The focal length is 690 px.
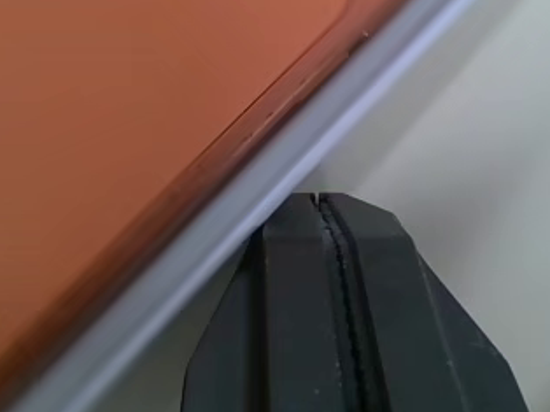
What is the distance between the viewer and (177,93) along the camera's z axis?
3.03 inches

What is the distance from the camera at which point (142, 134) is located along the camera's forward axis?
0.08 m

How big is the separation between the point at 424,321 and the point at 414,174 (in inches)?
1.59

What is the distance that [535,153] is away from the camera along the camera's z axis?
10.7 centimetres

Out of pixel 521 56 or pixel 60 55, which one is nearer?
pixel 60 55

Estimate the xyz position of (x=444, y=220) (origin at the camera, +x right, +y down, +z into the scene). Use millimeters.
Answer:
(25, 2, 103)

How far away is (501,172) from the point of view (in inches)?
4.17

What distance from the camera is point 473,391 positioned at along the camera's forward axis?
0.203 ft

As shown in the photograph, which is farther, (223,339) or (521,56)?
(521,56)

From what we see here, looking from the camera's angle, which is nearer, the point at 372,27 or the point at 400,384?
the point at 400,384

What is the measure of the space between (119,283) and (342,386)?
28 millimetres

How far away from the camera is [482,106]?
0.11 meters

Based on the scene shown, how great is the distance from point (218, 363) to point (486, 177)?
0.191ft

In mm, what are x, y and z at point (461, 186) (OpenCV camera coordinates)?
(28, -3, 104)

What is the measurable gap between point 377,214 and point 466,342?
17 mm

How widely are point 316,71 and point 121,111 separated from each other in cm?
2.3

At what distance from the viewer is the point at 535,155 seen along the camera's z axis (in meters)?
0.11

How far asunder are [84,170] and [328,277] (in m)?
0.03

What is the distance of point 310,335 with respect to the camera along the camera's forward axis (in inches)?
2.54

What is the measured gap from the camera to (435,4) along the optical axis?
3.44 inches

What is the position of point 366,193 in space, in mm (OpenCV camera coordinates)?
(13, -2, 101)
